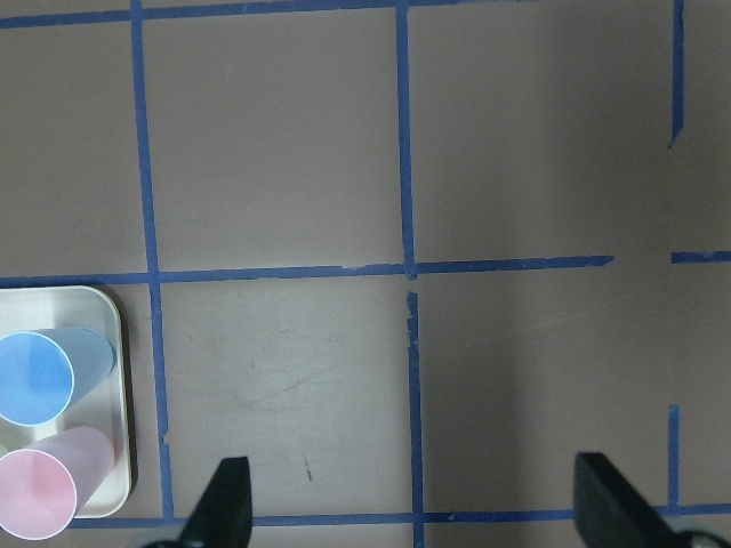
Is the cup at (49, 478) less than 40 inches from the gripper's fingertips?
=> yes
